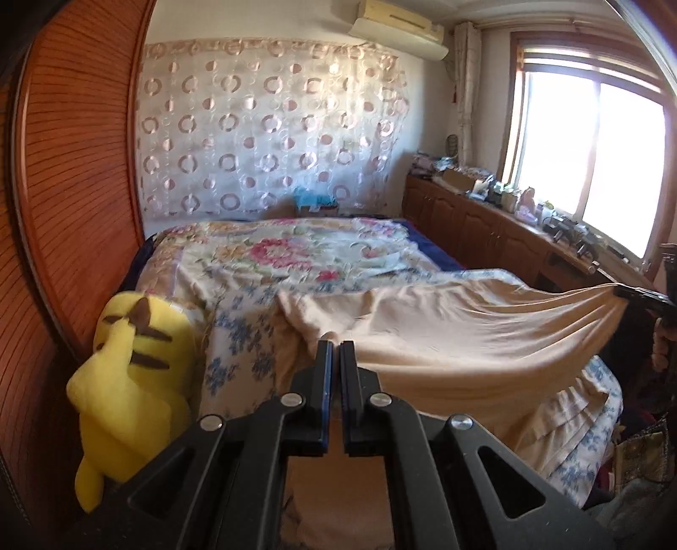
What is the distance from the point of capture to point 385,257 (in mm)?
1183

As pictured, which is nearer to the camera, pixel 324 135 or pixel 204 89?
pixel 204 89

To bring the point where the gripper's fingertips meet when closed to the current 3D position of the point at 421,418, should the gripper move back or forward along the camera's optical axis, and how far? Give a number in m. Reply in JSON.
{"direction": "back", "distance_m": 0.060}

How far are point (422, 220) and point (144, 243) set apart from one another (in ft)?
6.803

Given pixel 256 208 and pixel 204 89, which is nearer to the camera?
pixel 204 89

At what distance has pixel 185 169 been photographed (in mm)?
1596

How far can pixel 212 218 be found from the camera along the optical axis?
74.12 inches

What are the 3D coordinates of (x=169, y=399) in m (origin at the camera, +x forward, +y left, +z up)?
(0.324, 0.268, -0.190)

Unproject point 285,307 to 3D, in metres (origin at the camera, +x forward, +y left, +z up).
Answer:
(0.357, 0.071, -0.037)

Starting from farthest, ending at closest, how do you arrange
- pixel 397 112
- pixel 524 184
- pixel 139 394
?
pixel 397 112 > pixel 524 184 > pixel 139 394

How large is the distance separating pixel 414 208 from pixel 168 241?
1995 millimetres

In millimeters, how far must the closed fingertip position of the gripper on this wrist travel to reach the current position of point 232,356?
211

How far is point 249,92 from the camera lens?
57.14 inches

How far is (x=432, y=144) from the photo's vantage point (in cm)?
214.8

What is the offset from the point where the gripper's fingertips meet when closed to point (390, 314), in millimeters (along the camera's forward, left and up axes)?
(240, -79, -14)

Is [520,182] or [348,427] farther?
[520,182]

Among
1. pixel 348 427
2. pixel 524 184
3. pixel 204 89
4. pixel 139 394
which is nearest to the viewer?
pixel 348 427

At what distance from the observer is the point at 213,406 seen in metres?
0.227

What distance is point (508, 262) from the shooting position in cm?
136.4

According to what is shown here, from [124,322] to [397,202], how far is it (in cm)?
238.8

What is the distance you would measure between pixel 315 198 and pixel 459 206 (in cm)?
111.9

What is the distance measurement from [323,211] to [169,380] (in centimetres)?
173.0

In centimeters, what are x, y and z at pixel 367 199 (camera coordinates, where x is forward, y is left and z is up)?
(222.2, -28.0, 72.2)

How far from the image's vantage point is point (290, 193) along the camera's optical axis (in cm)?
200.1

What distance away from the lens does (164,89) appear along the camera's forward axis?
118.0cm

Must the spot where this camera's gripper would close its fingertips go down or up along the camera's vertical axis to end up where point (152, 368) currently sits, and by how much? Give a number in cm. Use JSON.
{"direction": "down", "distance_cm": 11.6}

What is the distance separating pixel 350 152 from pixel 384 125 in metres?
0.389
